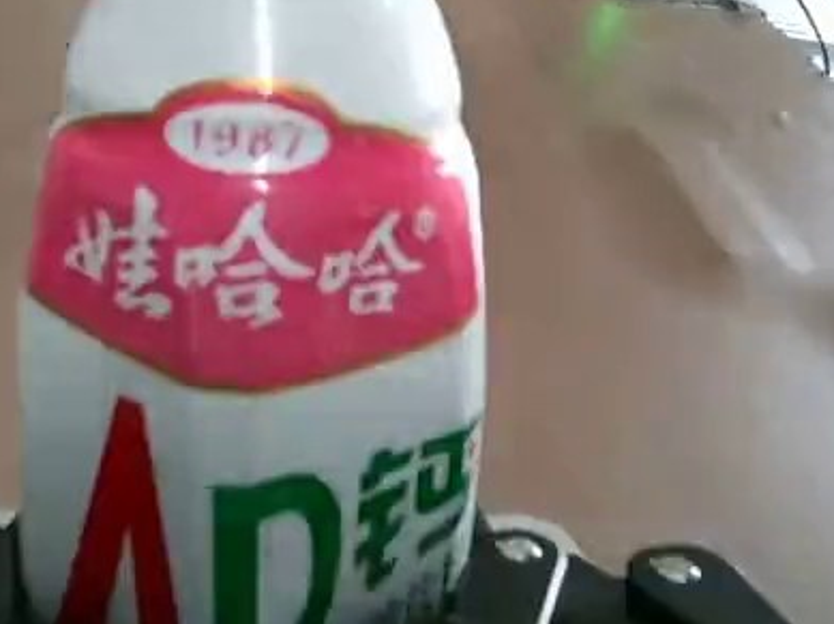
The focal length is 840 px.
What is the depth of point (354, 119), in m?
0.077
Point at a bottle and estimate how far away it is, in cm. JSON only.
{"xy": [251, 307], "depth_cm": 7.3}
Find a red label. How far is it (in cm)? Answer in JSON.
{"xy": [247, 239], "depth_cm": 7.2}
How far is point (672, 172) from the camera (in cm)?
75.7
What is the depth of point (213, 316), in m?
0.072
